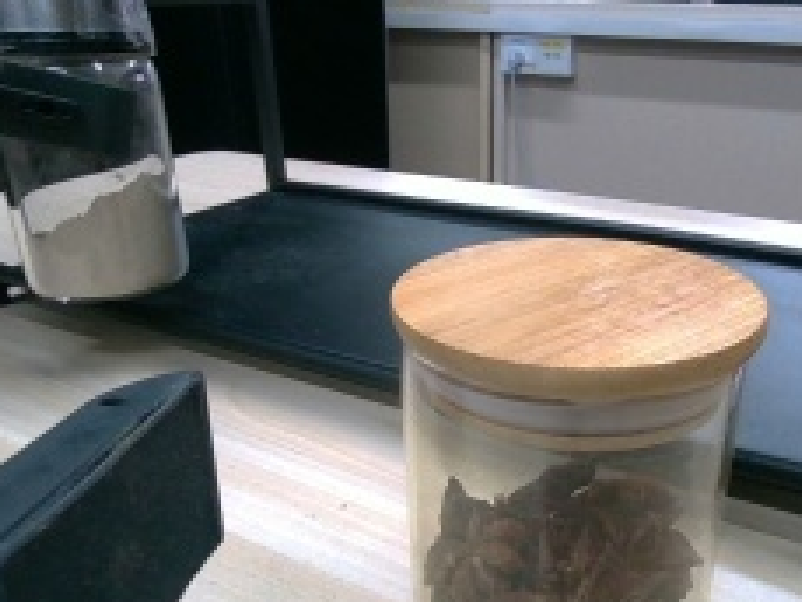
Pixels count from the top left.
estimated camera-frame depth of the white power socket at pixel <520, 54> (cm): 169.9
